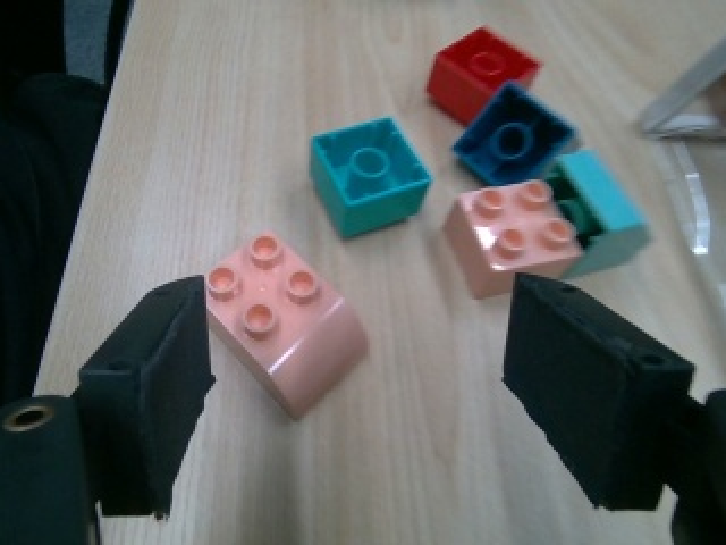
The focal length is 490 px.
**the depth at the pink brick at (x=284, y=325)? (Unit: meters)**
0.138 m

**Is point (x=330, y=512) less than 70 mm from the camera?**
No

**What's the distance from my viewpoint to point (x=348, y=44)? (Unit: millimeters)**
232 mm

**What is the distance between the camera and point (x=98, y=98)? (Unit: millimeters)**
271 mm

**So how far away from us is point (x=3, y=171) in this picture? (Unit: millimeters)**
222 mm

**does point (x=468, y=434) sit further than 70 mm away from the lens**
Yes

